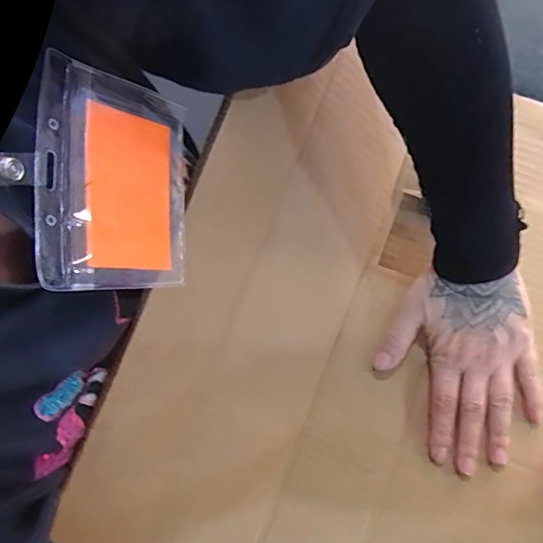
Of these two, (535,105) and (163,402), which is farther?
(535,105)

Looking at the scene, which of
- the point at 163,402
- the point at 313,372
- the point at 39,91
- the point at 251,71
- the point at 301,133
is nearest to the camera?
the point at 39,91

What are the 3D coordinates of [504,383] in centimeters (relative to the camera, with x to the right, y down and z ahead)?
(18.8, 9.1, 39.2)

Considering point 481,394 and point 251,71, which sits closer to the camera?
point 251,71

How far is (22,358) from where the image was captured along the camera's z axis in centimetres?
21.0

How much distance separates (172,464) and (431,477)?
217 mm

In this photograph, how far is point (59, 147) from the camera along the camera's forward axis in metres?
0.21

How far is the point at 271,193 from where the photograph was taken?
34.2 centimetres

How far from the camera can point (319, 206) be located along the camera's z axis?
0.38 m

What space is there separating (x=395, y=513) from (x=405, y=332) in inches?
5.94

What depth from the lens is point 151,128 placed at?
0.25 metres

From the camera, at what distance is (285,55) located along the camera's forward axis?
0.27 meters

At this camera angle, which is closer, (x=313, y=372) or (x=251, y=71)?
(x=251, y=71)

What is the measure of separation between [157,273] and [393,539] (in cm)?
30.7

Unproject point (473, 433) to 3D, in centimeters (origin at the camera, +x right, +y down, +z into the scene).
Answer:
(16.1, 13.0, 38.8)

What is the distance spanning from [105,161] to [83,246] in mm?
43

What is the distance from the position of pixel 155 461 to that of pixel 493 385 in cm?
26.8

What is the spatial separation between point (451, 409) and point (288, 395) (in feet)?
0.43

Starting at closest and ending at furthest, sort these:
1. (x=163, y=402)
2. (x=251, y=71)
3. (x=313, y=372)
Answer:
(x=251, y=71)
(x=163, y=402)
(x=313, y=372)

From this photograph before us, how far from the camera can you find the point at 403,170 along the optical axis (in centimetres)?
42.8

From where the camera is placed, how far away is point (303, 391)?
40.1 cm

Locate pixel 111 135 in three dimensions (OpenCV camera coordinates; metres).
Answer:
(-0.076, -0.065, 0.231)

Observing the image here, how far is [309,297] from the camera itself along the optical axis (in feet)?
1.24
